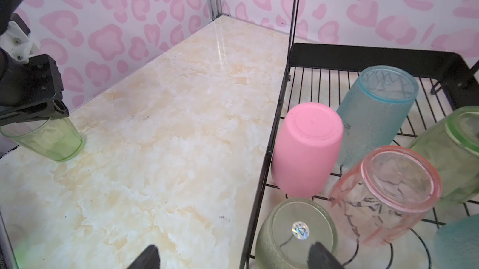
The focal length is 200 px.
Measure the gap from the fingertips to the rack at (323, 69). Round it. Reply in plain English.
The rack at (323, 69) lies roughly 43cm from the fingertips.
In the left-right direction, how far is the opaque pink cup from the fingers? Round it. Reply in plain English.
The sideways correction needed to align the end effector with the opaque pink cup is 8cm to the right.
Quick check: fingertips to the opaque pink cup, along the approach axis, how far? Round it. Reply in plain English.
For the fingertips to be even with the opaque pink cup, the arm must advance 12cm.
